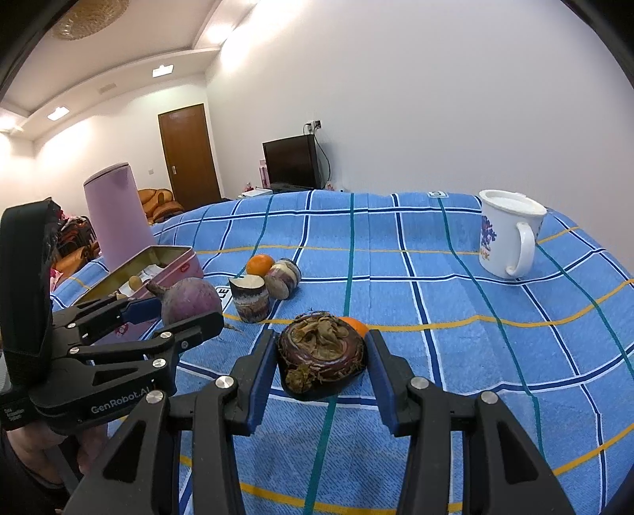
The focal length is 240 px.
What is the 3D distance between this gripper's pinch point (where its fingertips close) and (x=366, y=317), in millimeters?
109

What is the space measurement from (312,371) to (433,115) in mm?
1374

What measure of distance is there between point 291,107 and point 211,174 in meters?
2.777

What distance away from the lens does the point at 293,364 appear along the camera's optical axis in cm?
10.1

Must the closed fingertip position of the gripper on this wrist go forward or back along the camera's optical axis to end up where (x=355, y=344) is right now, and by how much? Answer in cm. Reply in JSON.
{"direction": "back", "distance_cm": 2.1}

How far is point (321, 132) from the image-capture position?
1.667 m

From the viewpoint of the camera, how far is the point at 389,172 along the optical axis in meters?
1.387

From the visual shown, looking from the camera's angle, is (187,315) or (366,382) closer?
(187,315)

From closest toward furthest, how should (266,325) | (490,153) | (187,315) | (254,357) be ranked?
(254,357), (187,315), (266,325), (490,153)

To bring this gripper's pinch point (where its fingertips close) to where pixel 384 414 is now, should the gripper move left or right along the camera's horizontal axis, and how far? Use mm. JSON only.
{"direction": "right", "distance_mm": 21}

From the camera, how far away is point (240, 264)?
1.175 feet

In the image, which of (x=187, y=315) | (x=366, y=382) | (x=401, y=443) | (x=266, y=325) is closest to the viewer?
(x=401, y=443)

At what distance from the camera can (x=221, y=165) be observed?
12.128 ft

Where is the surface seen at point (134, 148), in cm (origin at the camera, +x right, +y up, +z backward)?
(-315.2, 211.9, -281.2)

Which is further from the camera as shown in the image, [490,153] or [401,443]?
[490,153]

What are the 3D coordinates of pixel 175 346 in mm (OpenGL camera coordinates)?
(-81, -41, -115)

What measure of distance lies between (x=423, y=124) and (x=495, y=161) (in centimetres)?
44.1

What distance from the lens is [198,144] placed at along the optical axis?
11.562 feet

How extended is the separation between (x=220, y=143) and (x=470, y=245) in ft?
13.633

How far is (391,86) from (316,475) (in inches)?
62.47

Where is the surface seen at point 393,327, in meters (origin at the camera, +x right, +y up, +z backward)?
(0.067, -0.049, -0.213)

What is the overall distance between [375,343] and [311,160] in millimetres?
1836

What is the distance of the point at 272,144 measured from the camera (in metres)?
1.987

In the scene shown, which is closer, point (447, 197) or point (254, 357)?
point (254, 357)

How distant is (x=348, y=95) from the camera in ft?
4.308

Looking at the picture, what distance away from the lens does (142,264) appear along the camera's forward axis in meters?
0.359

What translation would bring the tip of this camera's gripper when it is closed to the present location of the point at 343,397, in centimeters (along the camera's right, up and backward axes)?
(1.5, -5.3, -2.9)
